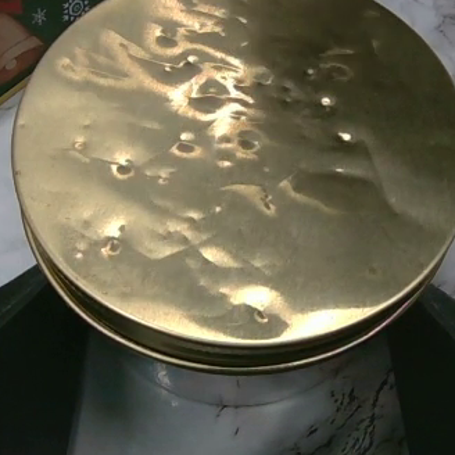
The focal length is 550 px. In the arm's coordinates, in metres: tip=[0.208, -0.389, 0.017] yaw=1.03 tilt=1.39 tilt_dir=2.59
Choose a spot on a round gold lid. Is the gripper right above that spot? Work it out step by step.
Round gold lid: at (243, 157)
Going straight down, the gripper lands at: (249, 277)
Error right in the picture ≈ -0.003 m
Error up in the picture ≈ -0.003 m
Picture right, in the arm's axes = (cos(yaw), sin(yaw)) = (cos(1.03), sin(1.03)) = (0.515, 0.857)
Picture up, in the arm's axes = (-sin(yaw), cos(yaw)) = (-0.857, 0.515)
Move = error right * picture right + error up * picture up = -0.003 * (0.515, 0.857) + (-0.003) * (-0.857, 0.515) = (0.001, -0.004) m
New position = tip + move = (0.208, -0.389) + (0.001, -0.004) = (0.209, -0.393) m
Distance to move = sqrt(0.001^2 + (-0.004)^2) = 0.004 m
Lined up (within 0.02 m)? 0.004 < 0.02, so yes
